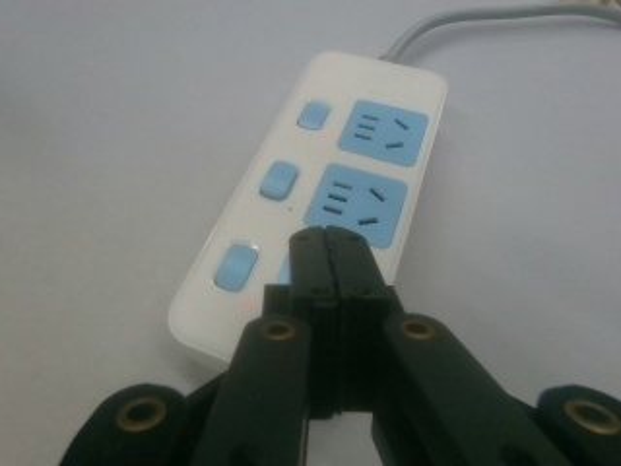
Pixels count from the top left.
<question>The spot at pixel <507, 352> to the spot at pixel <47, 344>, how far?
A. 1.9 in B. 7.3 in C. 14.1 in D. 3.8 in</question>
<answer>B. 7.3 in</answer>
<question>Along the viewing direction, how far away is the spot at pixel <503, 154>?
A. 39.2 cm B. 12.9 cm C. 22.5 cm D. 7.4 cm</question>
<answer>C. 22.5 cm</answer>
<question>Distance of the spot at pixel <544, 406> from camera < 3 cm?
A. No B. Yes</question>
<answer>A. No</answer>
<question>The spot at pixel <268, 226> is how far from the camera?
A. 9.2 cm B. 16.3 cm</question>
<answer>B. 16.3 cm</answer>
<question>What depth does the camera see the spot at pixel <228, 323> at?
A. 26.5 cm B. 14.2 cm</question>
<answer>B. 14.2 cm</answer>
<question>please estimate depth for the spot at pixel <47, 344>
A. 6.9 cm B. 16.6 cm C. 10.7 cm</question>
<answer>B. 16.6 cm</answer>
